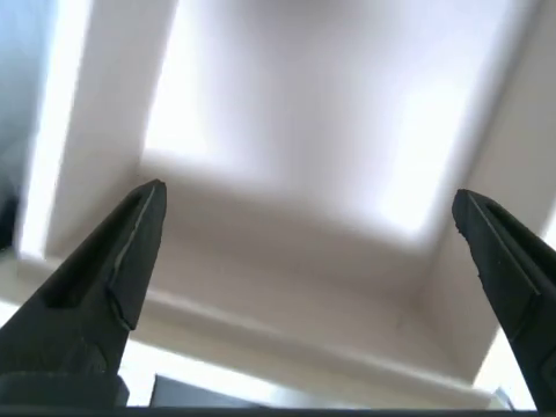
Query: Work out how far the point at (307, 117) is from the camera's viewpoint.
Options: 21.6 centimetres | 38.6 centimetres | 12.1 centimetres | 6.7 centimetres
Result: 38.6 centimetres
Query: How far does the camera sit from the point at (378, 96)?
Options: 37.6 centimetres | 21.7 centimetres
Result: 37.6 centimetres
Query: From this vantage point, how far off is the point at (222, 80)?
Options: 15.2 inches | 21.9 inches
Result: 15.2 inches
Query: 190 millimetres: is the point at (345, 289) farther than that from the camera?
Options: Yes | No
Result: Yes
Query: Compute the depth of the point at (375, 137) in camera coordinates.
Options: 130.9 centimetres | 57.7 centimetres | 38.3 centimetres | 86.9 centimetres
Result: 38.3 centimetres
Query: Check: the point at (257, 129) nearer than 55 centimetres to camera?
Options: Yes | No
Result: Yes
